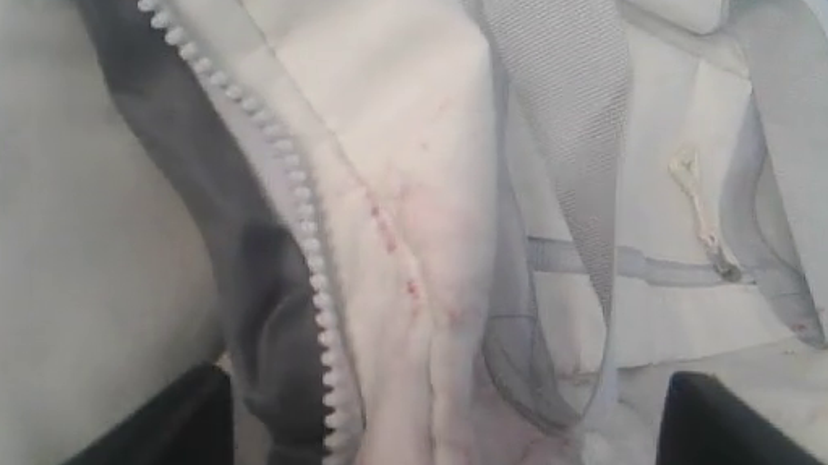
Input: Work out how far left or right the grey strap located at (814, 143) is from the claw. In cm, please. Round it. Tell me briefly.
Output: From here, 17 cm to the right.
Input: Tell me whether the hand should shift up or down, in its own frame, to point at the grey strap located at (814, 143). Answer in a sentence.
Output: Shift down.
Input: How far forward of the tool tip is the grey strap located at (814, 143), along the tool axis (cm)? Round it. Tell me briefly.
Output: 25 cm or so.
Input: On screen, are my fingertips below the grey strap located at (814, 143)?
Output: Yes.
